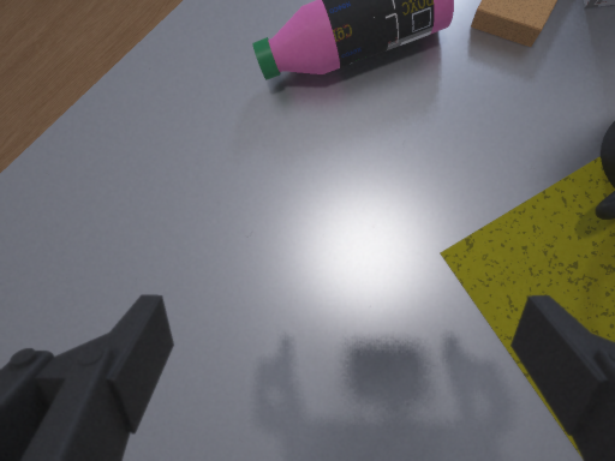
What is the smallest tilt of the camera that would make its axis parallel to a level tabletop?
about 76°
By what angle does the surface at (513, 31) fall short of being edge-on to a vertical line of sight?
about 0°
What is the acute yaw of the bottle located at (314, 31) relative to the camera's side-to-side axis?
about 16°
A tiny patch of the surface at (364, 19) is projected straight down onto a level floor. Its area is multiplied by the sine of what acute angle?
about 54°
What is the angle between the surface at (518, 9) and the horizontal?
about 0°
